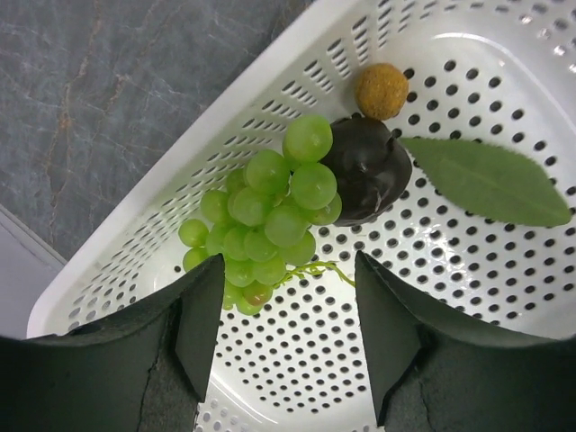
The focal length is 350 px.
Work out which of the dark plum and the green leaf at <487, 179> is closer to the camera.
the dark plum

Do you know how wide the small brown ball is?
around 2.6cm

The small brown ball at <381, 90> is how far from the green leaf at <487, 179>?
around 8.1cm

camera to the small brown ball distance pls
around 17.1cm

